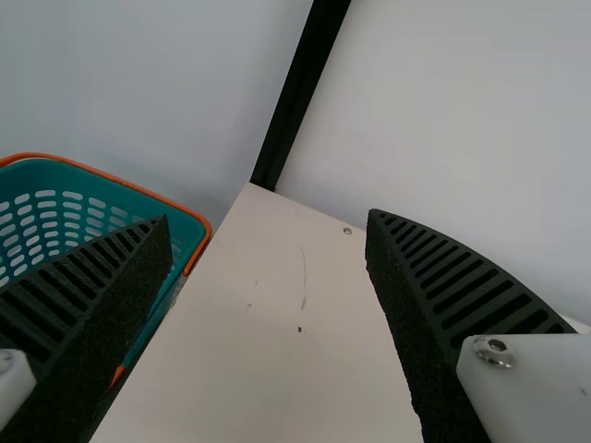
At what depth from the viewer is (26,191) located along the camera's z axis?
48.3cm

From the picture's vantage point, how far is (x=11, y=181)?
45.9 centimetres

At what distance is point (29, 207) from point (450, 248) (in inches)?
22.67

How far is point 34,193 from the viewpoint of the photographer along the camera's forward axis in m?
0.49

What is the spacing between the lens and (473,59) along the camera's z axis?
449 mm

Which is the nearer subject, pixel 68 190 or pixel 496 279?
pixel 496 279

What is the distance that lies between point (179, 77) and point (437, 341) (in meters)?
0.54

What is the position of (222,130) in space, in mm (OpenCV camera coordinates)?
(-114, -132, 558)

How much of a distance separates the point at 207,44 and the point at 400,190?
353mm

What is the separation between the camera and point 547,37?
1.391 ft

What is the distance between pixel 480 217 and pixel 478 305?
0.55 meters

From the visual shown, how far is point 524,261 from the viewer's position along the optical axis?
602 mm

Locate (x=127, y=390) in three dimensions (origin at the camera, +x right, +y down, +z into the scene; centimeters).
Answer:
(-13.1, 13.6, 27.8)

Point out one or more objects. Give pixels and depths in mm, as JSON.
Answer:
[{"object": "teal basket", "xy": [55, 171], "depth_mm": 496}]

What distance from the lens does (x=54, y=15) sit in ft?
1.66

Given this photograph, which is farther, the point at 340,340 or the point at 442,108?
the point at 442,108

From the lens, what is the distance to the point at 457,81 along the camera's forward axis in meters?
0.47

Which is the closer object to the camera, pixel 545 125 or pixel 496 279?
pixel 496 279
